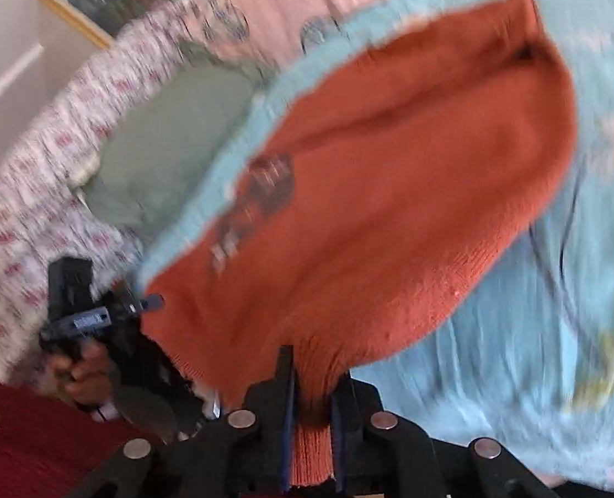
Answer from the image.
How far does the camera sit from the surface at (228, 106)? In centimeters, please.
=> 84.6
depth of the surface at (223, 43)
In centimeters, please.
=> 86.2
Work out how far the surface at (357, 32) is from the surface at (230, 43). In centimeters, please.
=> 43.0
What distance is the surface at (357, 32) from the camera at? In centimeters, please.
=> 62.1
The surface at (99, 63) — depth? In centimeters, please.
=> 71.5
